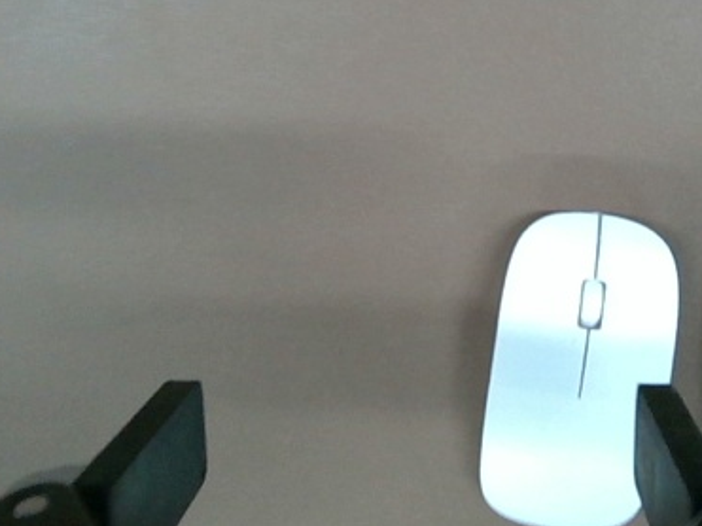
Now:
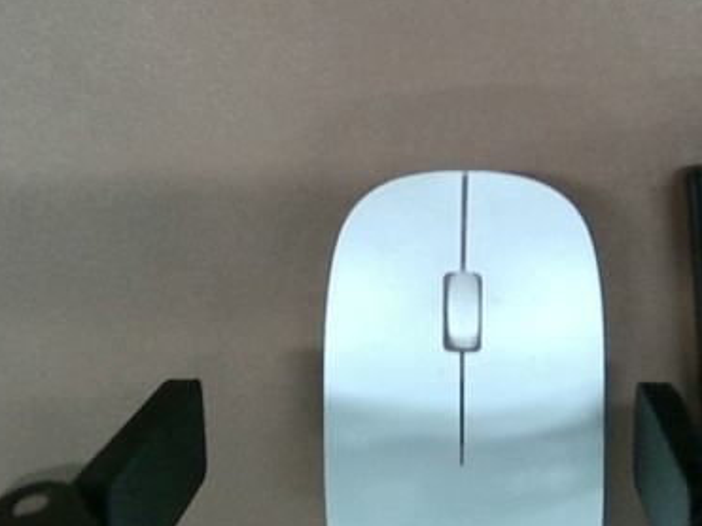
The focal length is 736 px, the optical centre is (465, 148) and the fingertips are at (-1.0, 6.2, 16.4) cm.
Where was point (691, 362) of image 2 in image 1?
out of view
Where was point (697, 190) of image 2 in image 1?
out of view
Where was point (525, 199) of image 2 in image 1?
[639, 238]
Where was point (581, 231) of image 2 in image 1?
[671, 264]
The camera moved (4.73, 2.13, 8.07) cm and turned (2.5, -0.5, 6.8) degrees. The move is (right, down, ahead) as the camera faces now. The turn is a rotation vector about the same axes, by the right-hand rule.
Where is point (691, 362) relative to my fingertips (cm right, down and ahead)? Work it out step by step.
Same point in image 1: out of view, so can't triangulate
Estimated depth ≈ 16.4 cm
Right of the camera = (x − centre x) × depth / focal length = (691 − 465) × 16.4 / 736 = 5.0 cm
Down from the camera = (y − centre y) × depth / focal length = (362 − 148) × 16.4 / 736 = 4.8 cm
Offset = (right, down, depth) − fingertips = (5.0, 4.8, 16.4) − (-1.0, 6.2, 16.4) = (6.0, -1.4, 0.0) cm
Between the fingers? no
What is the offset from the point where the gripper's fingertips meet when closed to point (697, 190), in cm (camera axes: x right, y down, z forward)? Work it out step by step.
Same point in image 1: out of view, so can't triangulate
Estimated depth ≈ 15.1 cm
Right of the camera = (x − centre x) × depth / focal length = (697 − 465) × 15.1 / 736 = 4.8 cm
Down from the camera = (y − centre y) × depth / focal length = (190 − 148) × 15.1 / 736 = 0.9 cm
Offset = (right, down, depth) − fingertips = (4.8, 0.9, 15.1) − (-1.0, 6.2, 16.4) = (5.8, -5.3, -1.3) cm
Between the fingers? no
